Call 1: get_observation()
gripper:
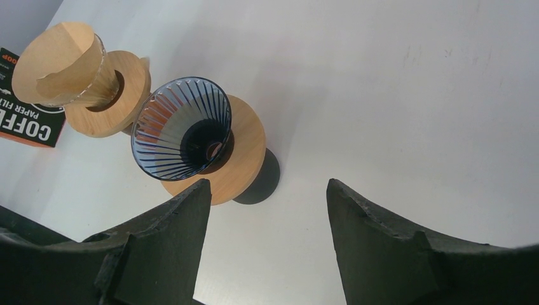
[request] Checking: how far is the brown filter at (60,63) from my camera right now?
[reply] 11 inches.
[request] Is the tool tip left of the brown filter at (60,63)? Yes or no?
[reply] No.
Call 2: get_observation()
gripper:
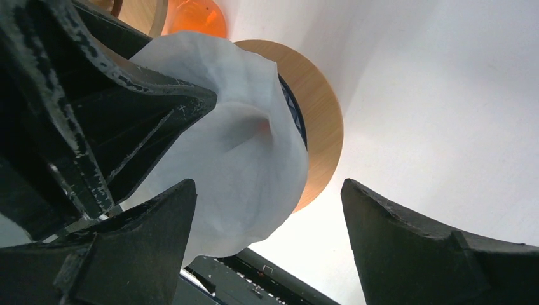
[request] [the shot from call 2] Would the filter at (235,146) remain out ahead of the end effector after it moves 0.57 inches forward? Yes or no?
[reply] Yes.
